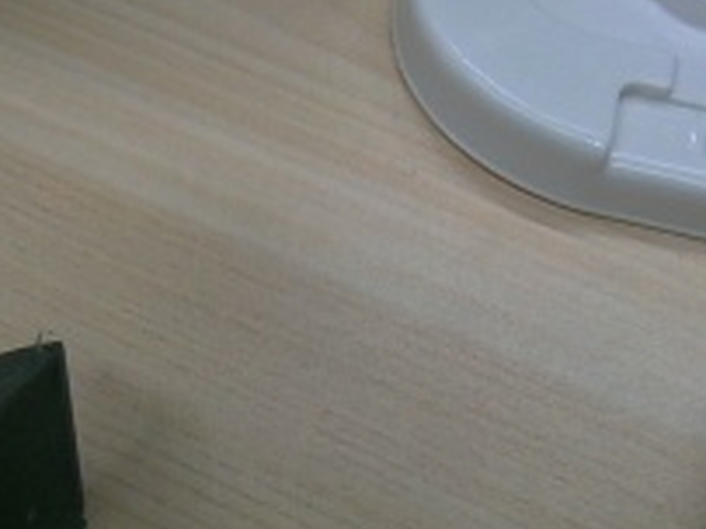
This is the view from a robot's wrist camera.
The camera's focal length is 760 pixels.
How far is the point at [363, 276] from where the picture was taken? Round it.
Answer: 0.11 m
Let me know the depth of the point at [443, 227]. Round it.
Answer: 0.12 m
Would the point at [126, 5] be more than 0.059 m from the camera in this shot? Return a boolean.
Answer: true
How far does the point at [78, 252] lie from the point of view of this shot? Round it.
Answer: 0.12 m
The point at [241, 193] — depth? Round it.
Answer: 0.12 m
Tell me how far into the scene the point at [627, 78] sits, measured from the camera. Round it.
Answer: 0.12 m
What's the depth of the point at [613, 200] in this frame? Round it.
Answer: 0.12 m
